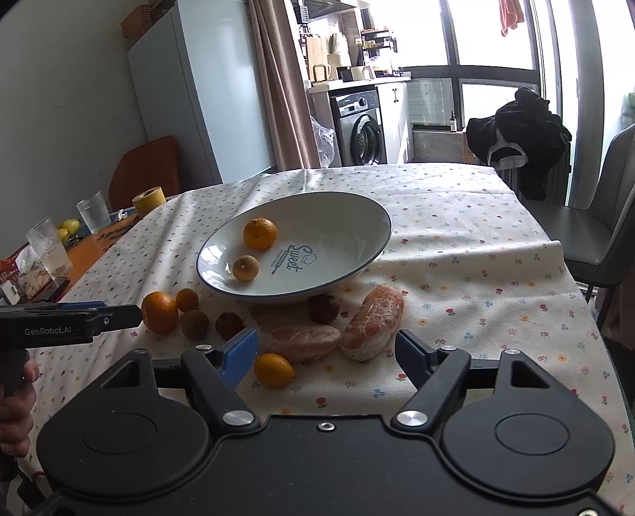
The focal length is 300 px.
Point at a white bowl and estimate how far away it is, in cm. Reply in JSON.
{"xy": [356, 222], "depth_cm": 33.6}
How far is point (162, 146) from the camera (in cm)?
109.2
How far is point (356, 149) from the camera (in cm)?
185.5
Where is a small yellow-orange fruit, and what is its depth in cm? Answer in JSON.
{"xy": [273, 369], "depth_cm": 19.2}
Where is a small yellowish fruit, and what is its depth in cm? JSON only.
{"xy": [246, 267], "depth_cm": 28.9}
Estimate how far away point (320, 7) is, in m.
1.660
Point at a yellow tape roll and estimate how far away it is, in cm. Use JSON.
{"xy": [149, 200], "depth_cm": 59.3}
